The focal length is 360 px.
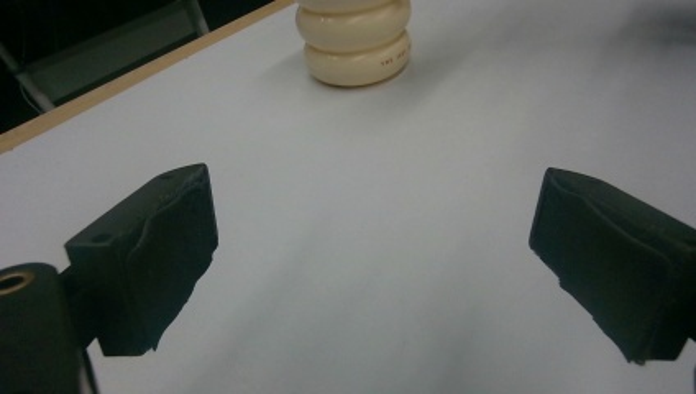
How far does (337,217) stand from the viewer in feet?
0.726

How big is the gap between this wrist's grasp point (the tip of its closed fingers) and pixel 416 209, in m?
0.111

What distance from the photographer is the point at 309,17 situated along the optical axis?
0.297 metres

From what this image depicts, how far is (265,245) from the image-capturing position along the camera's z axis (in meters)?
0.213

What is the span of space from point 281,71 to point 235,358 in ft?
0.983

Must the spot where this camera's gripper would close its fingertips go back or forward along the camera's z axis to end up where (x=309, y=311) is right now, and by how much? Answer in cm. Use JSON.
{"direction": "forward", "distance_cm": 6.8}

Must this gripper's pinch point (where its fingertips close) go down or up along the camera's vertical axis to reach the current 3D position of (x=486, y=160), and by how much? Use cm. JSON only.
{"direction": "up", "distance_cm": 2.7}

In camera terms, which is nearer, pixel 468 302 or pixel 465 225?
pixel 468 302

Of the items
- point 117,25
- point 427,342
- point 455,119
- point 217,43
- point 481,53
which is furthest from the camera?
point 117,25

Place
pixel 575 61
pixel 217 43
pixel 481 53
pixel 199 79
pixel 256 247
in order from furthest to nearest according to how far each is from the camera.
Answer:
pixel 217 43, pixel 199 79, pixel 481 53, pixel 575 61, pixel 256 247

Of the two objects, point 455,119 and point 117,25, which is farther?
point 117,25

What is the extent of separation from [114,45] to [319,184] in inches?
69.25

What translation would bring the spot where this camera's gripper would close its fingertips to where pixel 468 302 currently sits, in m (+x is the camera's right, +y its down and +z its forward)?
(0.048, 0.049, 0.060)

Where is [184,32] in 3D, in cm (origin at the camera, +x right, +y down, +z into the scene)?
(-81.1, -81.9, 175.4)

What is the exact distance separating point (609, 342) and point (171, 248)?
0.174m

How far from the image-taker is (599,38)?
1.126ft

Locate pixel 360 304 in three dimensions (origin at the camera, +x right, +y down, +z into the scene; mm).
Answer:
(6, 54, 178)

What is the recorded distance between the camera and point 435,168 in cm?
24.2

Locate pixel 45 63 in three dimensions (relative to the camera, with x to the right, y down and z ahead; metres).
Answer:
(-1.183, -0.524, 1.381)

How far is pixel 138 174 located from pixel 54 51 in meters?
1.637

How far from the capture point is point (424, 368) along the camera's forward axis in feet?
0.502

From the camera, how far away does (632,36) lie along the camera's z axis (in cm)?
33.7

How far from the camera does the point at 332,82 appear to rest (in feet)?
1.077

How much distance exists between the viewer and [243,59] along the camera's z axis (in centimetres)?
41.3

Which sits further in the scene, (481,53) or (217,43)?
(217,43)

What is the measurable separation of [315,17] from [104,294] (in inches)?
11.10

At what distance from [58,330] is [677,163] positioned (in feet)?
0.977
